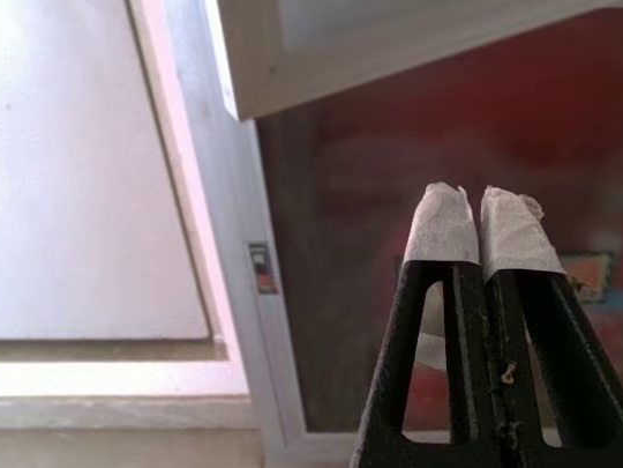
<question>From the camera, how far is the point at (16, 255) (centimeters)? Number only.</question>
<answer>129.1</answer>
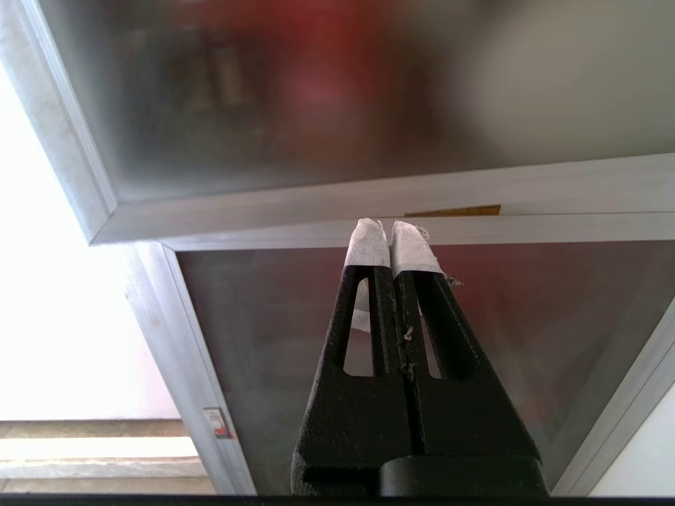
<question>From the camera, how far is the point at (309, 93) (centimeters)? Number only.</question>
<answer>36.1</answer>
